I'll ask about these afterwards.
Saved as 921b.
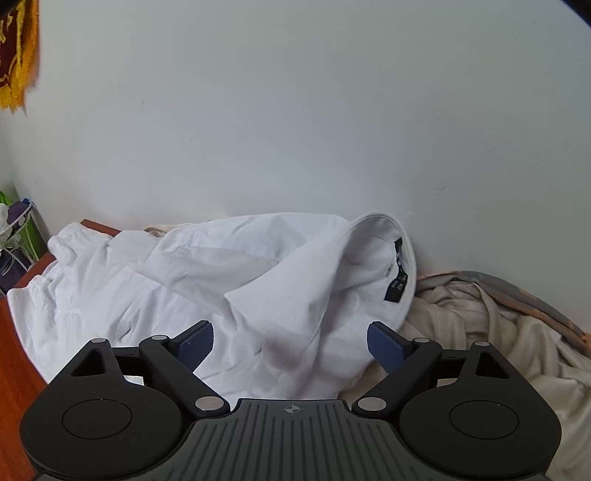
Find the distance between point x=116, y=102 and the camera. about 29.0 cm
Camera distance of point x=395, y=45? about 16.3 cm
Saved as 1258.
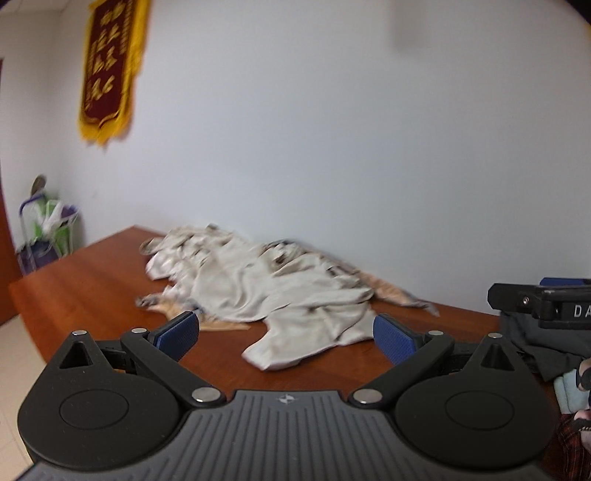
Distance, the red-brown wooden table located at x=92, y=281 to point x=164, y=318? about 34.4 cm
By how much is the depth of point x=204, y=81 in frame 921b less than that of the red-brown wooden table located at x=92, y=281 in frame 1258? 46.1 cm
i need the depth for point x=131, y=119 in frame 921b about 30.2 cm
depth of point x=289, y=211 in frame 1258 about 78.1 cm
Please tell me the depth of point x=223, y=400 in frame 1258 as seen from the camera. about 6.0 cm
